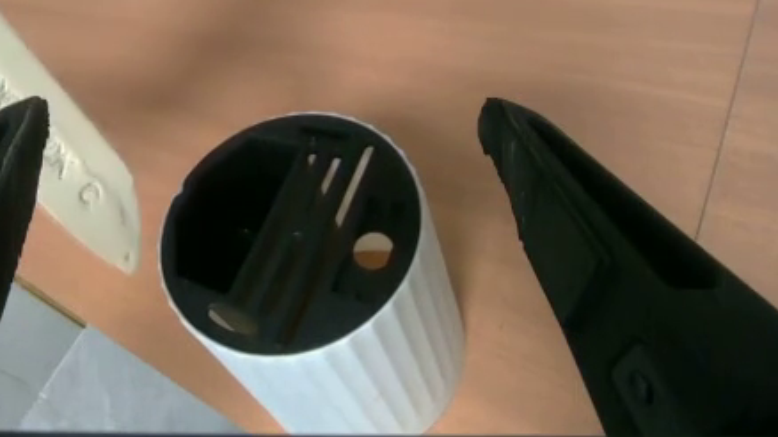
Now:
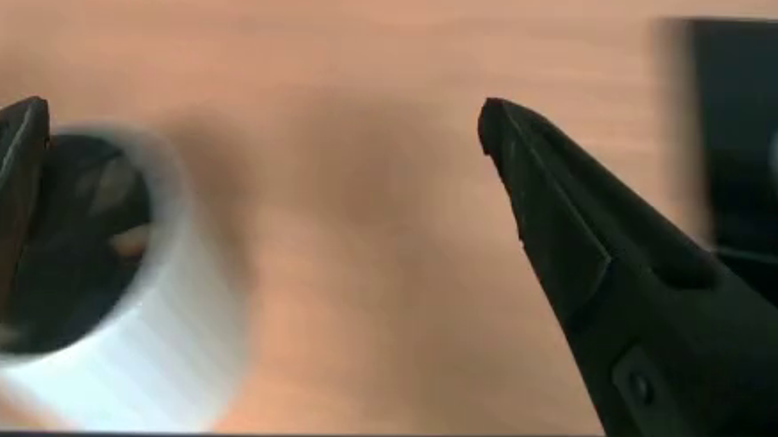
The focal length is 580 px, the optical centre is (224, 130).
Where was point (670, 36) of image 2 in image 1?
out of view
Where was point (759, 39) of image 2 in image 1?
out of view
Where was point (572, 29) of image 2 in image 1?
out of view
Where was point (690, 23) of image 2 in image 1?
out of view
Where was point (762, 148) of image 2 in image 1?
out of view
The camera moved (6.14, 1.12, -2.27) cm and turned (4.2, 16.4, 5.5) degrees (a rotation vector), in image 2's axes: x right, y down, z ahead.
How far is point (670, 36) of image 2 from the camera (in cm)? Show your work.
Match in image 1: out of view, so can't triangulate
Depth ≈ 51.7 cm
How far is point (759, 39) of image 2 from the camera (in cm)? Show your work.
Match in image 1: out of view, so can't triangulate
Depth ≈ 48.6 cm
